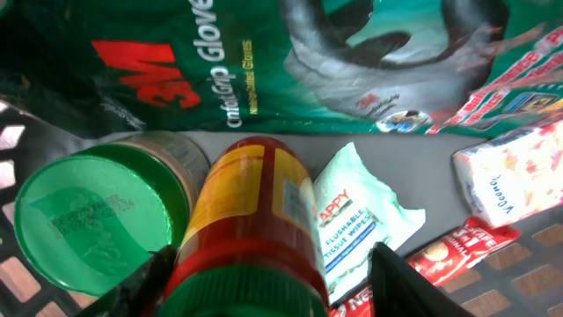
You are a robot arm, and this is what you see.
The estimated depth of the point at (247, 98) from the camera is 14cm.
Measured from the camera, the point at (98, 261) is 12cm away.
Between the point at (205, 33) and the point at (321, 124), the object deeper in the scene is the point at (321, 124).
The direct distance between the point at (98, 261) and the point at (205, 33) works out to 11cm.
The depth of the point at (150, 206) is 12cm.
The range from the camera to the point at (250, 83) is 13cm.
The Euclidean distance from the point at (247, 98) to the point at (505, 276) measures 20cm.
